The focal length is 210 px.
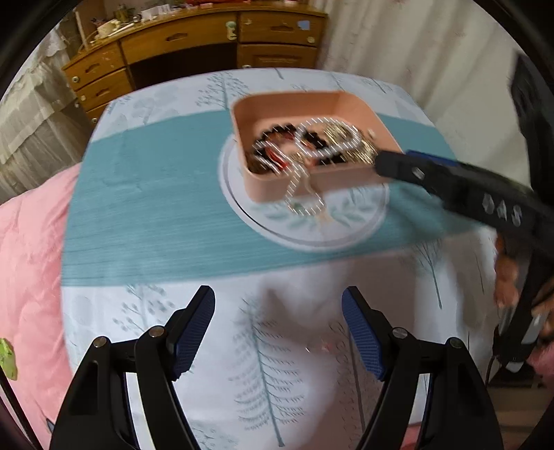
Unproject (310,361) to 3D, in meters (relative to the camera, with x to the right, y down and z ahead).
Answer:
(0.031, 0.111, 0.163)

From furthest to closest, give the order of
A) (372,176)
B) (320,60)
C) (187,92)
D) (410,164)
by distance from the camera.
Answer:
(320,60) > (187,92) > (372,176) > (410,164)

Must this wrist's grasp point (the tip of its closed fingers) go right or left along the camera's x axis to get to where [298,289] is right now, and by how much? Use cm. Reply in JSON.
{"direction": "right", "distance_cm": 2.0}

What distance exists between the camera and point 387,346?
6.6 centimetres

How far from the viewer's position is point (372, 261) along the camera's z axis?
20.0 centimetres

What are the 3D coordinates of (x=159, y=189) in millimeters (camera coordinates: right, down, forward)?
(-129, -50, 207)

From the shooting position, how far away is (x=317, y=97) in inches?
9.11

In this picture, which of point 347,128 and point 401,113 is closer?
point 347,128

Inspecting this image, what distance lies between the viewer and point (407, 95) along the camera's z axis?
349 mm

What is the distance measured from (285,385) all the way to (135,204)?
0.782 feet

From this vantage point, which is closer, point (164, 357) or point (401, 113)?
point (164, 357)

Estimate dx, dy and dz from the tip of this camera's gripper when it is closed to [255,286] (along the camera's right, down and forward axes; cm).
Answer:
(-1.7, 1.1, 5.2)

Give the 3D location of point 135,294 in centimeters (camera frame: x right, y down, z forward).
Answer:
(-13.5, 5.7, 16.7)

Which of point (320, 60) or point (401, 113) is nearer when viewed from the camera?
point (401, 113)

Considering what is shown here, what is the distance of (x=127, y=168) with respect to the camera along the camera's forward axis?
21.3cm

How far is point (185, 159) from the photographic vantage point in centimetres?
22.3

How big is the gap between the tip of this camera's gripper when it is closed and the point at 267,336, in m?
0.07

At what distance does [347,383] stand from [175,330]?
6.60 inches

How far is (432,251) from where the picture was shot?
0.693ft

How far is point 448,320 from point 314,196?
22.9cm

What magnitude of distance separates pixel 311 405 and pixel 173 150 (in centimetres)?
31.5

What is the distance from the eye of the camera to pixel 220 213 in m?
0.20

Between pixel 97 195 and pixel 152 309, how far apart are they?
16.8 centimetres

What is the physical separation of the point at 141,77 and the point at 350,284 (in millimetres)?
1159

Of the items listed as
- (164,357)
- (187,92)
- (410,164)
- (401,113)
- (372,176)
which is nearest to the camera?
(164,357)

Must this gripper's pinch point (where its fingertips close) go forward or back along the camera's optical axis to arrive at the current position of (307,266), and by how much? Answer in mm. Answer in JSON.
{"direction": "forward", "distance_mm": 62}

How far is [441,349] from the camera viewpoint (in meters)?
0.06
